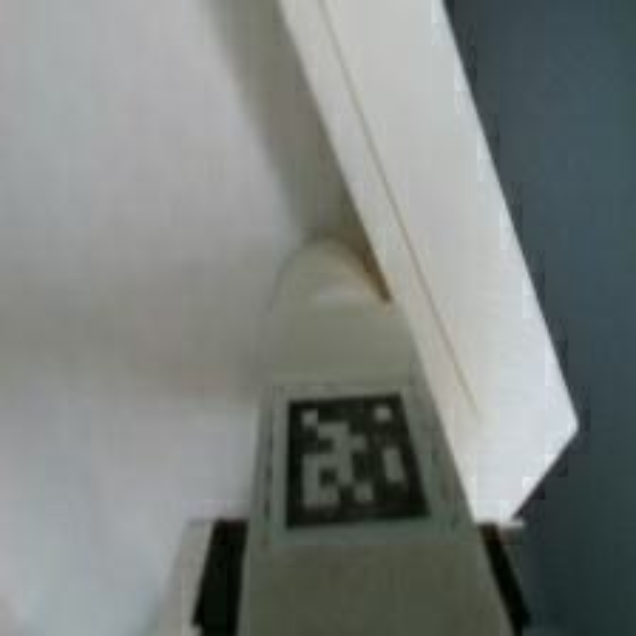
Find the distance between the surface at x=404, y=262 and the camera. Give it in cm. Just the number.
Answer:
10
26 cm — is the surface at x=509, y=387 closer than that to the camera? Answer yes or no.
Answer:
yes
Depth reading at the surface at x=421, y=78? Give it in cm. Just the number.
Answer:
10
